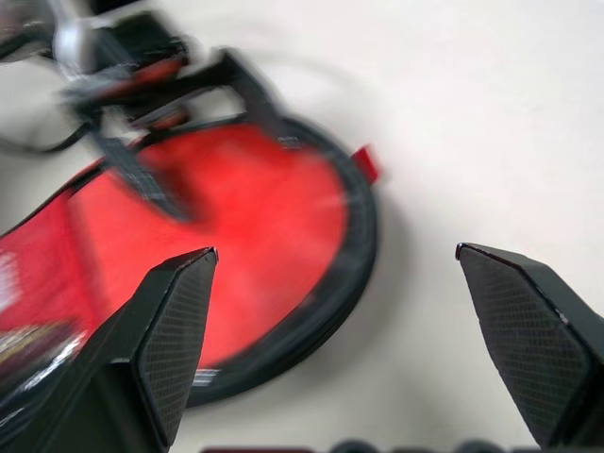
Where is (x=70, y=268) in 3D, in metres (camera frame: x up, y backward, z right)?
(-0.022, -0.196, -0.121)

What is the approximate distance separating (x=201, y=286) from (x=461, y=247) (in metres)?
0.07

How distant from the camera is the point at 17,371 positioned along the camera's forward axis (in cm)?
16.8

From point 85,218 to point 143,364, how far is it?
0.592 ft

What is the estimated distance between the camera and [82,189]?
22.1 centimetres

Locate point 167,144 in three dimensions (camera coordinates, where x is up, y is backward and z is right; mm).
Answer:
(50, -226, -79)

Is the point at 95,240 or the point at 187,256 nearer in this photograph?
the point at 187,256

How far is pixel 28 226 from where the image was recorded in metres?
0.21

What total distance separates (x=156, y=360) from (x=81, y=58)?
196mm

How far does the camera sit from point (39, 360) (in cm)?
17.0

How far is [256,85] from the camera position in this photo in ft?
0.70

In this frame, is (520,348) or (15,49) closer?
(520,348)

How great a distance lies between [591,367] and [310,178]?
0.17 metres

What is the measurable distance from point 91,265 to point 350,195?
144mm

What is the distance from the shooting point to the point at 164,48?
193 millimetres

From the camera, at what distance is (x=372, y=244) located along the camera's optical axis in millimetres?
189

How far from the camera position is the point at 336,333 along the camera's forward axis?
0.18 metres

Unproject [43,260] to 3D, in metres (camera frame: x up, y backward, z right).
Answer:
(-0.019, -0.199, -0.137)

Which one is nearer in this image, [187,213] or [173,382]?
[173,382]

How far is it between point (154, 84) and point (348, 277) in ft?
0.49

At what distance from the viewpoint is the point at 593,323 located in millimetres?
63
